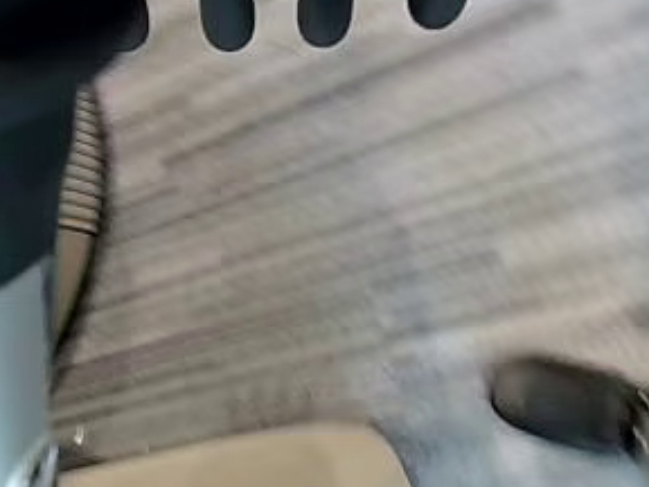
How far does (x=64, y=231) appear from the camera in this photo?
0.75 metres

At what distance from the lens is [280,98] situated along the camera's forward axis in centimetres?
76.6

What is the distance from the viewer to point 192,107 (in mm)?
802

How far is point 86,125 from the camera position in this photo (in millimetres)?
816

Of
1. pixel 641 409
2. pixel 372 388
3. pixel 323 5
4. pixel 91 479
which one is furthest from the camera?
pixel 372 388

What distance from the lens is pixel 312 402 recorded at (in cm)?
71.7

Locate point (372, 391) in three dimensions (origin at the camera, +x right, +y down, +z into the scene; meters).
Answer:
(0.042, 0.137, 0.700)

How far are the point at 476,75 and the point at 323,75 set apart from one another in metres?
0.15

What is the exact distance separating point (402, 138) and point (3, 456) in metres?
0.66

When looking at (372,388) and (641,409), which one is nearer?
(641,409)

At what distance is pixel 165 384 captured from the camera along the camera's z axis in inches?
30.40

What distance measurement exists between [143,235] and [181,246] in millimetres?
54

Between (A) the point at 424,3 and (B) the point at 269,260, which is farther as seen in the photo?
(B) the point at 269,260

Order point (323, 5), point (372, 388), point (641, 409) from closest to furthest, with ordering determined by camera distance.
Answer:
point (323, 5) → point (641, 409) → point (372, 388)

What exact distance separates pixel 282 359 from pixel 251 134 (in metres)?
0.24

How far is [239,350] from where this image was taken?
0.75m

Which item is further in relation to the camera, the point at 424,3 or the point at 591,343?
the point at 591,343

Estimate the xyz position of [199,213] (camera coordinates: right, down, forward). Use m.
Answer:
(-0.139, -0.034, 0.782)

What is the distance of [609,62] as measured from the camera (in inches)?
26.42

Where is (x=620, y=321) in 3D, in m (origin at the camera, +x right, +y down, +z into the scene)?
(0.236, 0.061, 0.647)

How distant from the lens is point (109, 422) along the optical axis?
0.79 m

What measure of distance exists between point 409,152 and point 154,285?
315mm

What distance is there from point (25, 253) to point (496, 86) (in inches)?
26.39
